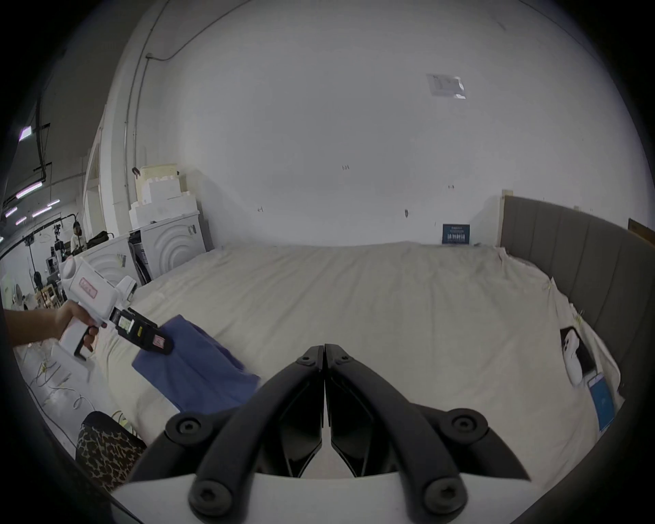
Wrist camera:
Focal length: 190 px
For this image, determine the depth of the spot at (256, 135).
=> 1120 mm.
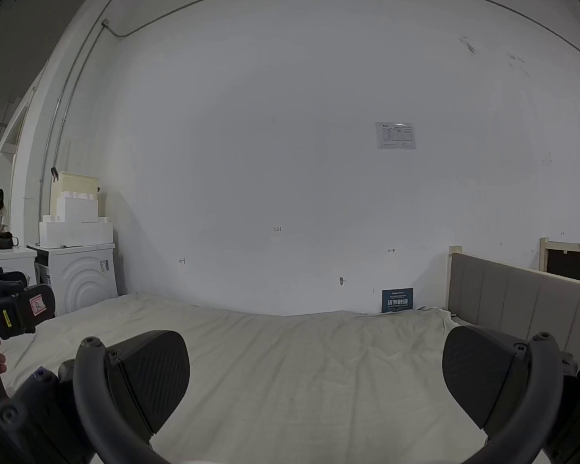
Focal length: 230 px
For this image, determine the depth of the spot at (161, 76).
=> 1425 mm.
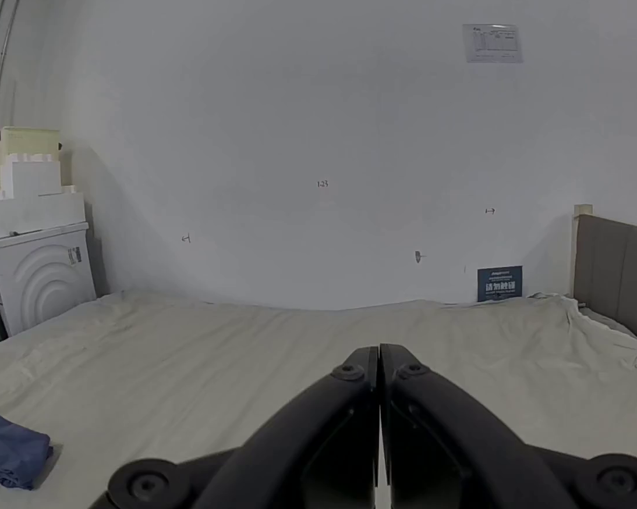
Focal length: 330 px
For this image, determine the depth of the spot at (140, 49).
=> 1319 mm.
